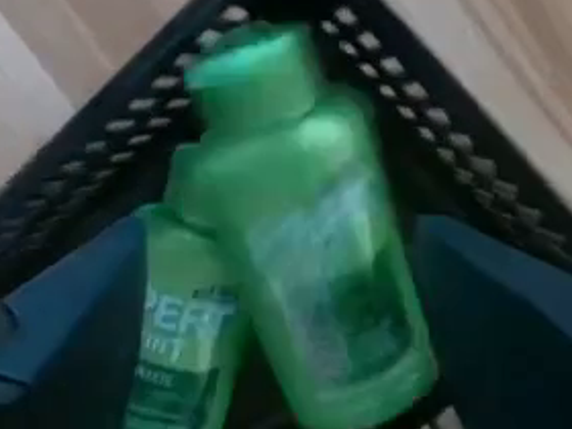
**Question:** What does the bottle at (287, 158) measure across? A rough figure will do. Tell me briefly.
**Answer:** Roughly 4 cm.

**Question:** Tell me if the cap at (254, 82) would slide into a 4 cm opening without touching the sides.
**Answer:** yes

**Question:** Find the distance between the bottle at (287, 158) and the camera. A rough figure will do. Tell me briefly.
**Answer:** Maybe 13 cm.

